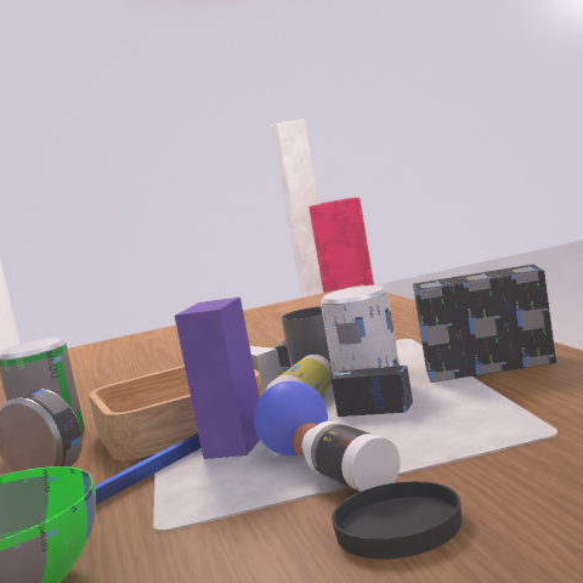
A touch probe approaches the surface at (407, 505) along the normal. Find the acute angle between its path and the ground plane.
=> ~90°
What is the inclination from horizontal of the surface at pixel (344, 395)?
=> ~90°
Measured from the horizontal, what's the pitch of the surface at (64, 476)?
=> ~85°
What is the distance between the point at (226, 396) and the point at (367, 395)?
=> ~14.5 cm
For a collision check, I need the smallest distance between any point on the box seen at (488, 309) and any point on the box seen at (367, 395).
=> ~6.5 cm
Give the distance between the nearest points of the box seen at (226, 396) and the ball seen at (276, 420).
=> ~1.7 cm
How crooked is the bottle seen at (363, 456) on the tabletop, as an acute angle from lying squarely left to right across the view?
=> ~60°
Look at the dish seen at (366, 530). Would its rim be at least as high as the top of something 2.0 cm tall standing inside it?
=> no
